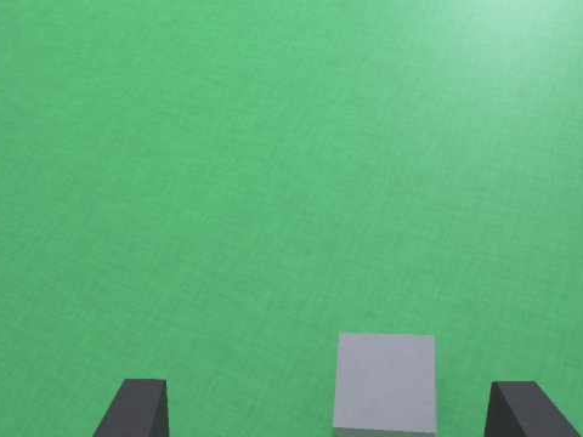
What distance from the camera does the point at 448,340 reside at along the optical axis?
0.26 metres

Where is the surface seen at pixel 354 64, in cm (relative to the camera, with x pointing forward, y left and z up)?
(34.6, -3.2, 7.8)

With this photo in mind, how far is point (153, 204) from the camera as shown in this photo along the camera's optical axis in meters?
0.33

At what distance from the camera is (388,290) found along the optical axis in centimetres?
27.9

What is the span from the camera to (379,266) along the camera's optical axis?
0.937 ft

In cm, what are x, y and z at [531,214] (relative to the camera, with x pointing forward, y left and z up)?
(28.4, -9.9, 0.2)

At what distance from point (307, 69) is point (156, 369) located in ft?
0.55

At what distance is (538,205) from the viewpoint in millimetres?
285

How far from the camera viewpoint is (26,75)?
1.291 ft

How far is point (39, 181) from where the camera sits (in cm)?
34.9

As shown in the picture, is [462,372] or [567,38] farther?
[567,38]

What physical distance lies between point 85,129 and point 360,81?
0.15 meters

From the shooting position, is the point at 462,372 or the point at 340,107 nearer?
the point at 462,372

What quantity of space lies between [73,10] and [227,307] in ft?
0.77

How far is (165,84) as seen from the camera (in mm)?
367

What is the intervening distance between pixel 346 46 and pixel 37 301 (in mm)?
198
